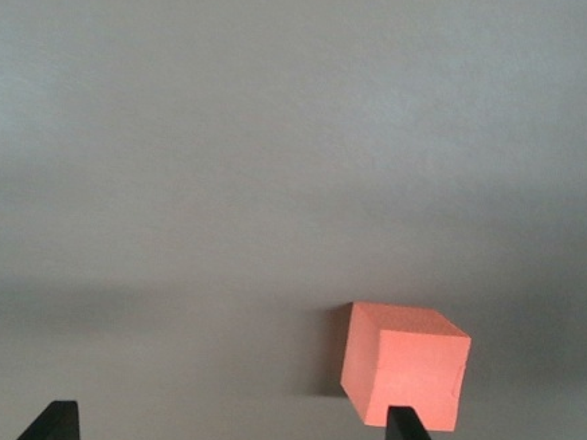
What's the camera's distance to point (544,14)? The camera is 352 mm from point (544,14).
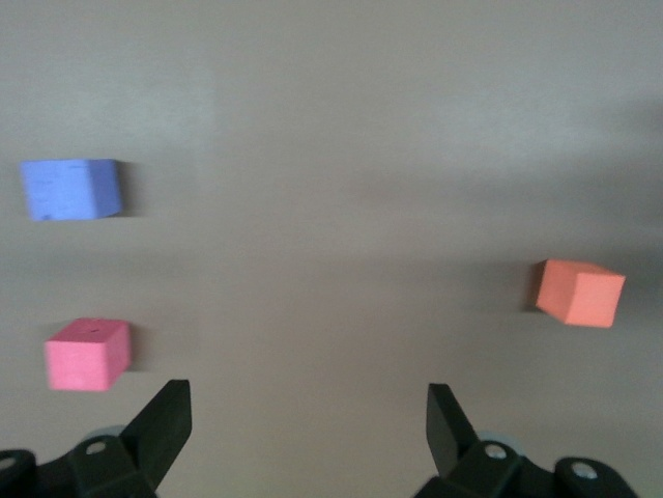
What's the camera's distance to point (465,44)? The camera is 435 mm from point (465,44).
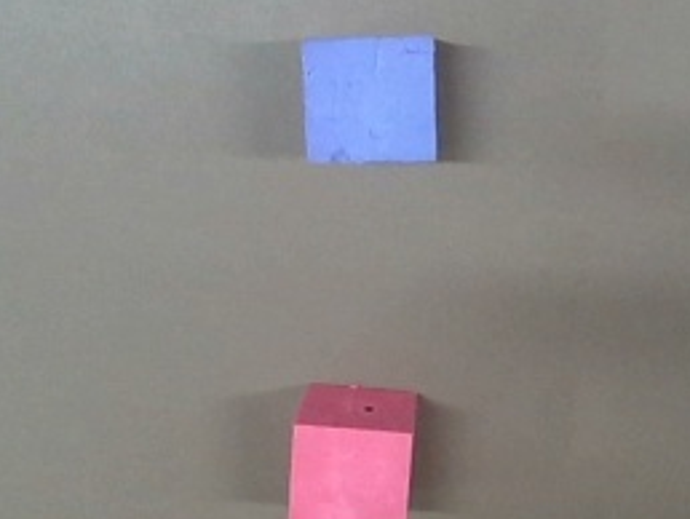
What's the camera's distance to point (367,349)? The camera is 576 mm from point (367,349).
